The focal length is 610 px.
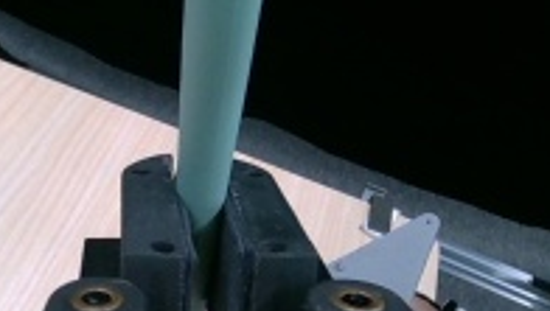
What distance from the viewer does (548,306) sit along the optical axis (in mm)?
1546

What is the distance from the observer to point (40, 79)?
58.7cm

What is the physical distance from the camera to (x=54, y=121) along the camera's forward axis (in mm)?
552

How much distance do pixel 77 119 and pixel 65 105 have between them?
0.022m

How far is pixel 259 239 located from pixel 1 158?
47.7cm

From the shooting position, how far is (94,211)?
49.4 centimetres

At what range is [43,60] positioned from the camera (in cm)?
146.7

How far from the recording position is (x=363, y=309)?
0.077 meters

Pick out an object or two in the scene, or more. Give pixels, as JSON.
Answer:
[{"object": "pale teal utensil handle", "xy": [228, 29]}]

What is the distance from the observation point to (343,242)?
0.561 metres

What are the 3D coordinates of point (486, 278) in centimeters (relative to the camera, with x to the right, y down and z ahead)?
(47.7, 28.8, 150.1)

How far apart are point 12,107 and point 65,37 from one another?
0.943 meters

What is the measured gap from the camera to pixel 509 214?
147.3cm

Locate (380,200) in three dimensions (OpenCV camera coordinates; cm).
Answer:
(9.7, 4.4, 61.3)
